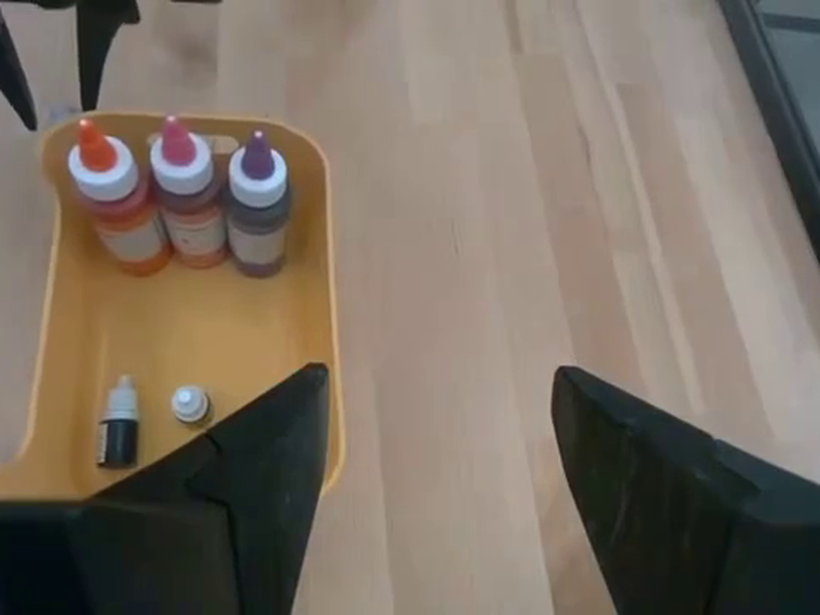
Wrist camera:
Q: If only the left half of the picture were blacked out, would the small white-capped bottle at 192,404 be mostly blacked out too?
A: yes
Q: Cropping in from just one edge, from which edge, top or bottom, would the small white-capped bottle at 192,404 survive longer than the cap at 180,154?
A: top
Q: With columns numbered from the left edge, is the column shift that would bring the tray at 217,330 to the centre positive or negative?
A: positive
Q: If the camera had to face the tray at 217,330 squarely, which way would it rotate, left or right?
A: left
